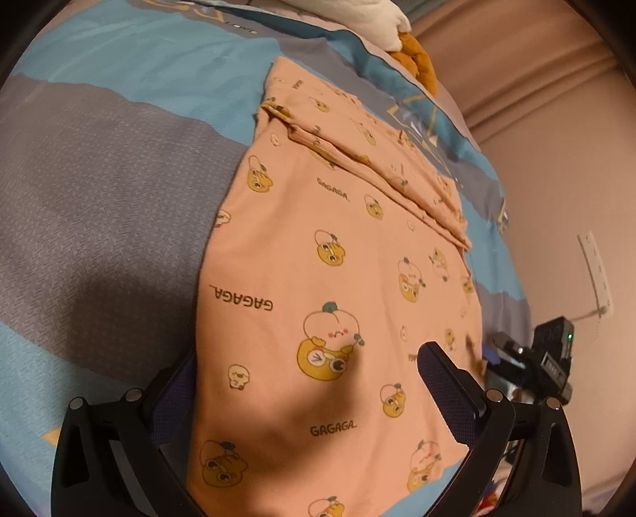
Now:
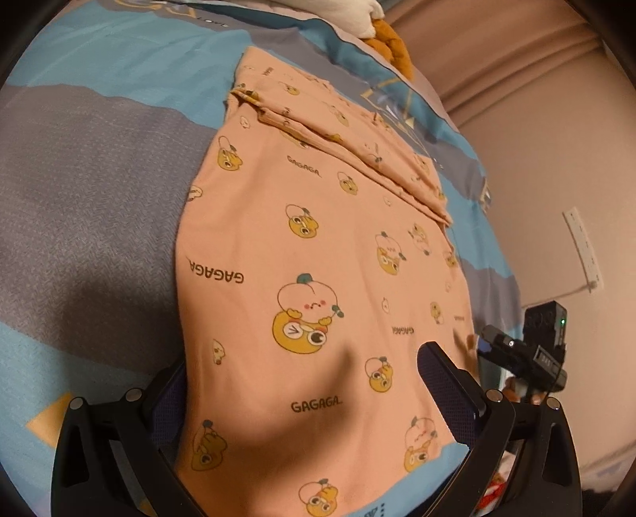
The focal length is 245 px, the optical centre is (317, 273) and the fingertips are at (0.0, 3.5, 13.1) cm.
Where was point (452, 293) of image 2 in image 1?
[466, 318]
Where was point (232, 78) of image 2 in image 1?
[262, 90]
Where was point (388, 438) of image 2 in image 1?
[395, 459]
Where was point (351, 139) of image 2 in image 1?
[378, 161]
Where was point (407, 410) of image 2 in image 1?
[415, 434]
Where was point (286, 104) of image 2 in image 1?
[317, 122]
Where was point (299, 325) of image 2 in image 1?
[322, 353]
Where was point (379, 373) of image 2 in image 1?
[393, 399]
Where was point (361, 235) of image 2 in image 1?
[385, 261]
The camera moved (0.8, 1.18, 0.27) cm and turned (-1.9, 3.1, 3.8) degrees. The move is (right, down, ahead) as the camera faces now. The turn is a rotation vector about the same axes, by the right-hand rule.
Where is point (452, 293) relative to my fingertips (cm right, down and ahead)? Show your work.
In image 1: (466, 318)
Lens distortion: too large to triangulate
Depth by eye ≈ 27.8 cm
Right of the camera ≈ 17.2 cm
Down from the camera ≈ 2.5 cm
Offset = (right, down, depth) − fingertips = (17.2, 2.5, 27.8) − (0.0, 3.5, 13.1) = (17.2, -1.0, 14.7) cm
If I closed now, would that point be between the fingertips? no
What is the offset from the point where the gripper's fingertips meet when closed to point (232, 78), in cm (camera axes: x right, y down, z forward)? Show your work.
In image 1: (262, 90)
Lens distortion: too large to triangulate
Depth by eye ≈ 17.5 cm
Right of the camera ≈ -8.5 cm
Down from the camera ≈ -19.4 cm
Offset = (right, down, depth) − fingertips = (-8.5, -19.4, 17.5) − (0.0, 3.5, 13.1) = (-8.5, -22.9, 4.4) cm
If I closed now, would that point be between the fingertips? no
